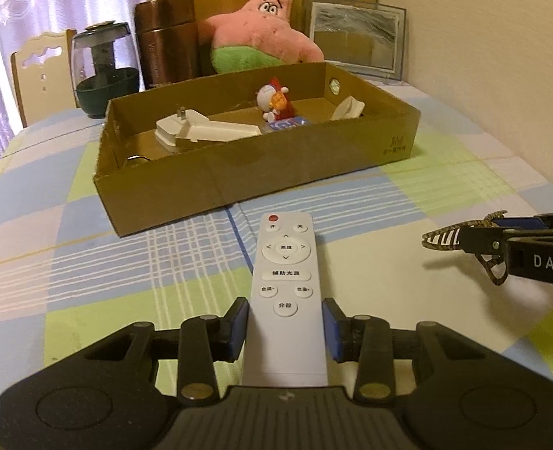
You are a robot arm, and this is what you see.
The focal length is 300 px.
So which is further, the surface at (230, 200) or the white remote?

the surface at (230, 200)

What's the as-the-crow-flies distance from the surface at (481, 108) to the surface at (355, 293)?

45.8 centimetres

